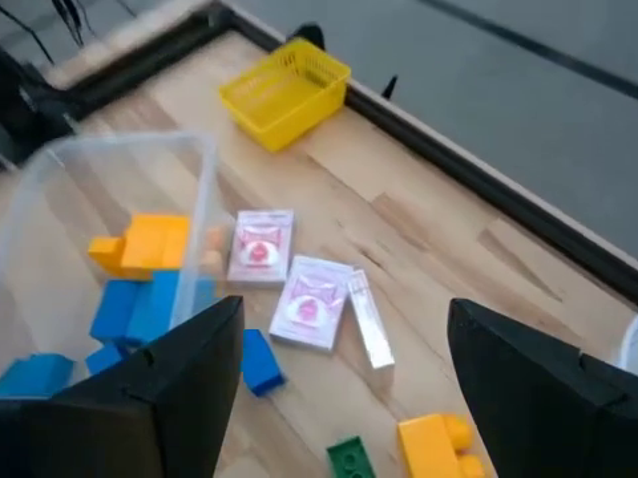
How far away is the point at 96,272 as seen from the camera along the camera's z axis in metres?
0.51

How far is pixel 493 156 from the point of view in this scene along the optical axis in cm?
162.2

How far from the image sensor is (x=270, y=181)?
1.828 ft

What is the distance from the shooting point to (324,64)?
594 millimetres

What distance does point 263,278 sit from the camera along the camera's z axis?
18.25 inches

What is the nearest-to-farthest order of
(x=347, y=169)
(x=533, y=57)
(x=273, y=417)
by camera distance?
(x=273, y=417) < (x=347, y=169) < (x=533, y=57)

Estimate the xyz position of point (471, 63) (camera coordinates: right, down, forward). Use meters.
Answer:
(0.663, -0.769, 1.903)

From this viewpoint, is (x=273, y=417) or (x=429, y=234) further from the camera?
(x=429, y=234)

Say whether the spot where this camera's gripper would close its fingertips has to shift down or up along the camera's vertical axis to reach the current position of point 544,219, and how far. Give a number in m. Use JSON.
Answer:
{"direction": "up", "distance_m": 0.040}

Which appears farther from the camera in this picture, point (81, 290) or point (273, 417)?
point (81, 290)

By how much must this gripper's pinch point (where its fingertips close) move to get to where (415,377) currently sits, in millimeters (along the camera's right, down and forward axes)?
(83, 112, 301)

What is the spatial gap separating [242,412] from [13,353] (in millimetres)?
274

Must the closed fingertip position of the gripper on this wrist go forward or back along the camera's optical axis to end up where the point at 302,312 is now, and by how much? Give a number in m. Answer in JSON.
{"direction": "forward", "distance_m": 0.329}

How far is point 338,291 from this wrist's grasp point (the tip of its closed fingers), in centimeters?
33.9

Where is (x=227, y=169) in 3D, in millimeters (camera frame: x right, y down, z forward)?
(-122, -93, 576)

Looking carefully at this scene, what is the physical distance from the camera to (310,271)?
46.2 cm

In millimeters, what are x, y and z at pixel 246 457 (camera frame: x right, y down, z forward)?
(-66, 198, 389)

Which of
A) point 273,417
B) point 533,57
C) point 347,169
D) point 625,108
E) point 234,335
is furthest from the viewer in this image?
point 533,57

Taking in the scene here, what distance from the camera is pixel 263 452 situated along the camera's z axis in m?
0.39

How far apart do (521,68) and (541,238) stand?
167.8 cm

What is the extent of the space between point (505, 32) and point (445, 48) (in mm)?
287

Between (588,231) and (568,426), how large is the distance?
1.533 feet

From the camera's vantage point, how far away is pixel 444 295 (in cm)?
45.1

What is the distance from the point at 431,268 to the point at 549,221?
5.36 inches

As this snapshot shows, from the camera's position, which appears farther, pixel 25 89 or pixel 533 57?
pixel 533 57

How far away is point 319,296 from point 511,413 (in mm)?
368

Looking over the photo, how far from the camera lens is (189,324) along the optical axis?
8.6 cm
